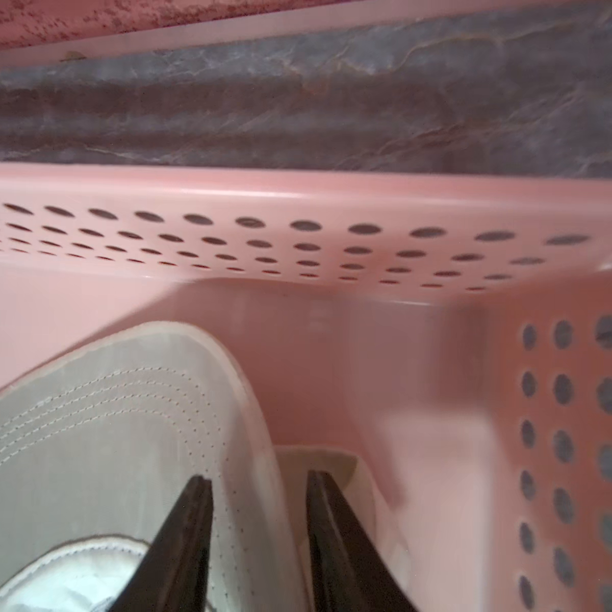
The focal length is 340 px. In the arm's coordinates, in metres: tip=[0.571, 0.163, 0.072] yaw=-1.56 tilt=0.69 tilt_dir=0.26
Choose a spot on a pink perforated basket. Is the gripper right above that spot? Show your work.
Pink perforated basket: at (490, 332)
Going straight down, the gripper lands at: (257, 495)
Error right in the picture ≈ 0.083 m
Error up in the picture ≈ 0.046 m
Picture right, in the arm's axes = (cos(yaw), sin(yaw)) = (cos(-1.56), sin(-1.56)) = (0.011, -1.000)
Picture up, in the arm's axes = (-sin(yaw), cos(yaw)) = (1.000, 0.011)
Move = error right × picture right + error up × picture up = 0.083 × (0.011, -1.000) + 0.046 × (1.000, 0.011) = (0.047, -0.082) m
Target = tip + move = (0.571, 0.163) + (0.047, -0.082) = (0.618, 0.081) m
Distance to move = √(0.047² + (-0.082)²) = 0.095 m
Lined up (within 0.02 m)? 0.095 ≥ 0.02, so no
